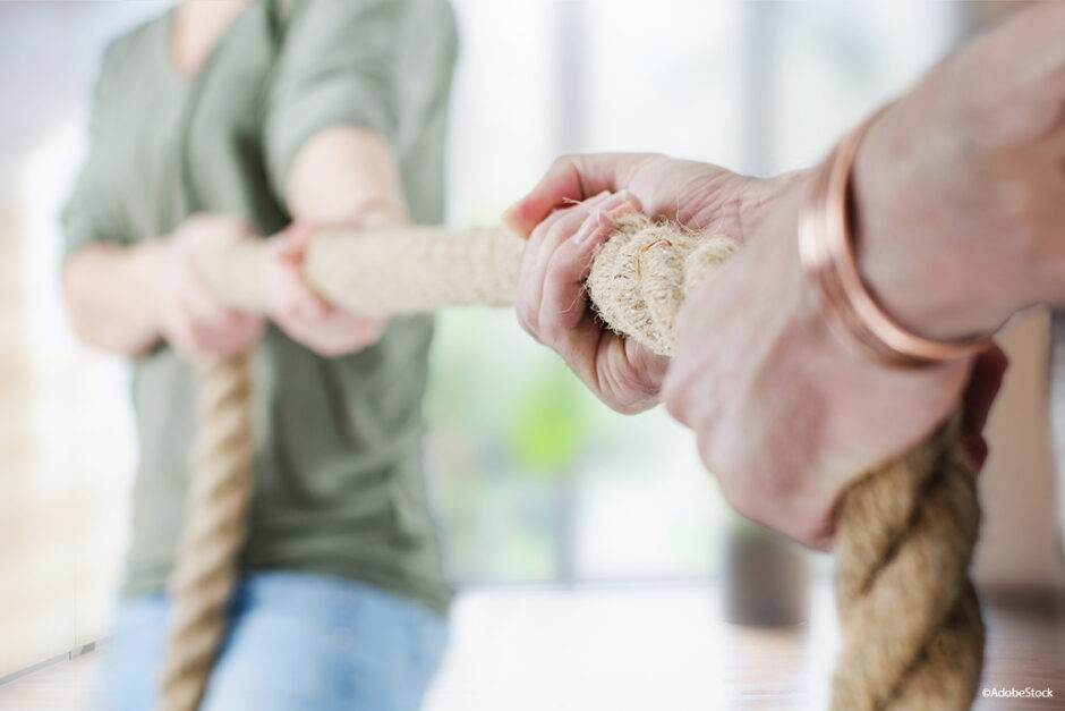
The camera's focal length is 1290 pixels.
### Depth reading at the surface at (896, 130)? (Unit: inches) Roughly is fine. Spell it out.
fourteen inches

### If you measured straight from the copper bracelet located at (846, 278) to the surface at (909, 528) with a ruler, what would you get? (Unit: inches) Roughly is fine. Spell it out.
three inches

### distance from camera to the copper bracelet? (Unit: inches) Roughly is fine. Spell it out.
fifteen inches

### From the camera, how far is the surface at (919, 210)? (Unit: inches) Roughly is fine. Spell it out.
fourteen inches

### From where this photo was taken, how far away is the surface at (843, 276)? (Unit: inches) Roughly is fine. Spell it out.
fifteen inches

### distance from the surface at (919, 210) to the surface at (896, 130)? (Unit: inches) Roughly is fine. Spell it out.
one inch

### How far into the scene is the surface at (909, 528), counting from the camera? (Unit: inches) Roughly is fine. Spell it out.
fifteen inches

